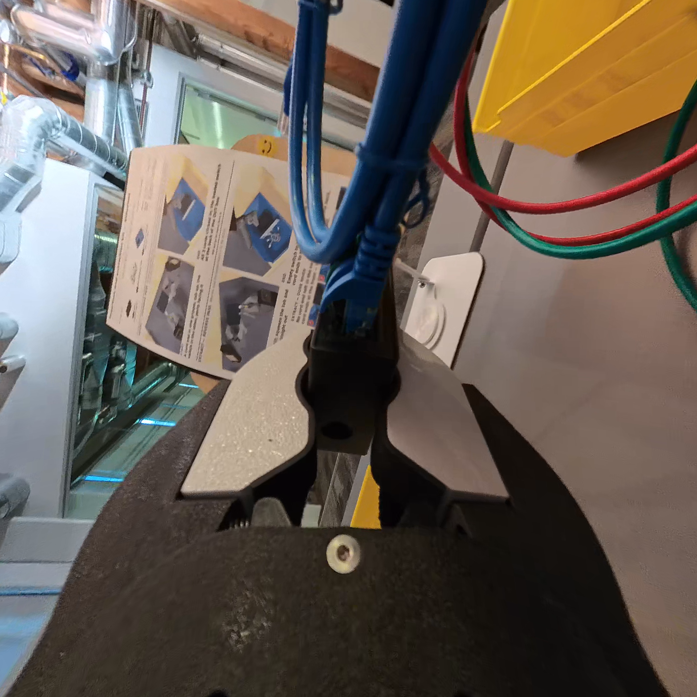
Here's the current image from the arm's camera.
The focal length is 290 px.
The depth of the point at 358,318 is 80 millimeters.
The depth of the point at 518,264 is 326 millimeters.
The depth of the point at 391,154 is 56 millimeters.
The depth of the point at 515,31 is 261 millimeters.
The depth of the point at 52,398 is 2372 millimeters.
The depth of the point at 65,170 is 2070 millimeters.
